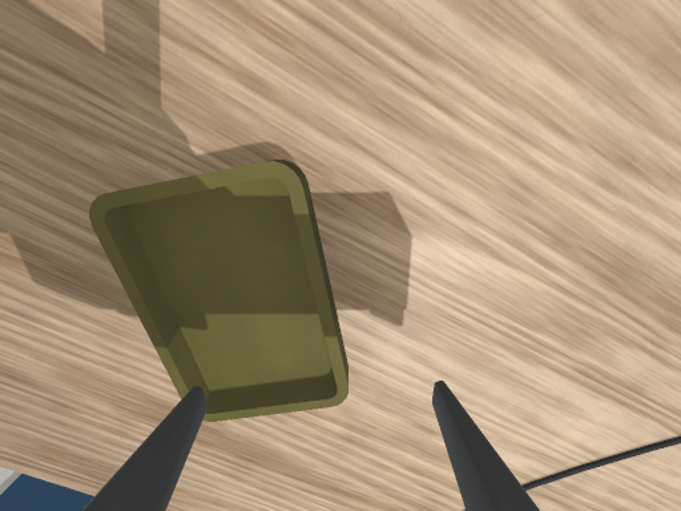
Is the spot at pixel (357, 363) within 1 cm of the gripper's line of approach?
Nope.
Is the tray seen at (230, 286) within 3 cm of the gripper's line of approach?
Nope.
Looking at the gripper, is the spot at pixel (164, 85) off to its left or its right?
left
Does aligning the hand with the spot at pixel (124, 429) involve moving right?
Nope.
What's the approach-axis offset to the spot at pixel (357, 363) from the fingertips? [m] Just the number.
0.044
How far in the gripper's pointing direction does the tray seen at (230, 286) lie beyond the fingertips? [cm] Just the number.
4.5
